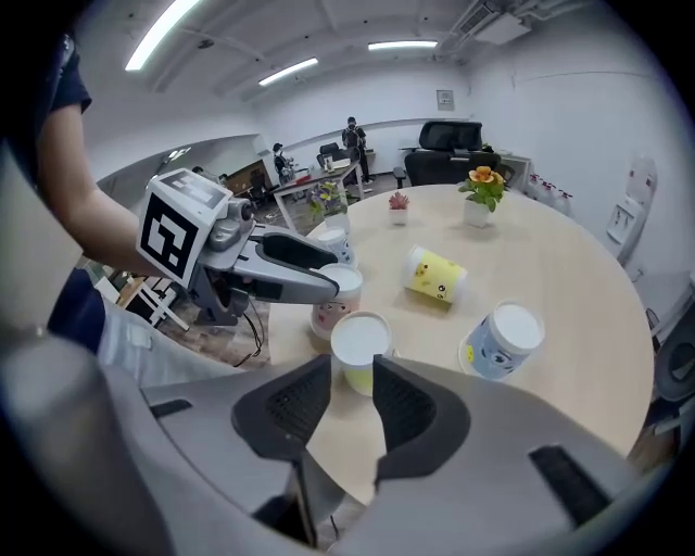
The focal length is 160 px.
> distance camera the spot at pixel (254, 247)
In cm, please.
14.4
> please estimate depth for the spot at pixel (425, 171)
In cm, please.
72.8
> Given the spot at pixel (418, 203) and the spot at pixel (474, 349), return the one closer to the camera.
spot at pixel (474, 349)
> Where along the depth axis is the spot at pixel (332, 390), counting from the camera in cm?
17.9
